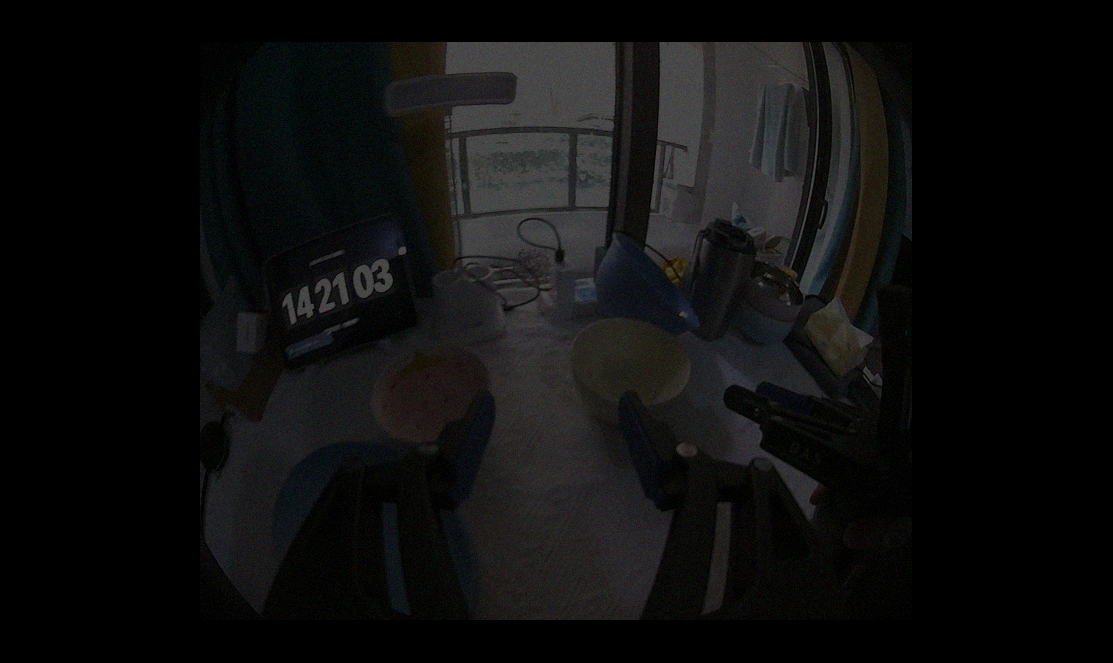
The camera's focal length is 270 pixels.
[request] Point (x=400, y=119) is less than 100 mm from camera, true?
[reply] No
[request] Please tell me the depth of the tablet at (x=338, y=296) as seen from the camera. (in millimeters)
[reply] 297 mm
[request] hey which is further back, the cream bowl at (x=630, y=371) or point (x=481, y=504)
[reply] The cream bowl at (x=630, y=371)
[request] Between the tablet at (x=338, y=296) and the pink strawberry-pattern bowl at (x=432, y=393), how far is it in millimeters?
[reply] 211 mm
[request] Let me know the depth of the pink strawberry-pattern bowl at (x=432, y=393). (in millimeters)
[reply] 274 mm
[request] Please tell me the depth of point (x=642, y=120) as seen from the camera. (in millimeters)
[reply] 389 mm
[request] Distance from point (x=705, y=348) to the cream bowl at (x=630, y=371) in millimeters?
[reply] 141 mm
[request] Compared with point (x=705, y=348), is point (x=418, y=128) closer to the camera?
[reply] Yes
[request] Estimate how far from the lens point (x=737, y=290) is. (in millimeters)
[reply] 312 mm
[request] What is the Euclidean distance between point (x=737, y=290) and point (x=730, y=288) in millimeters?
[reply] 15 mm
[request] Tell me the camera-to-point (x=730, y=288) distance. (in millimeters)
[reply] 310 mm
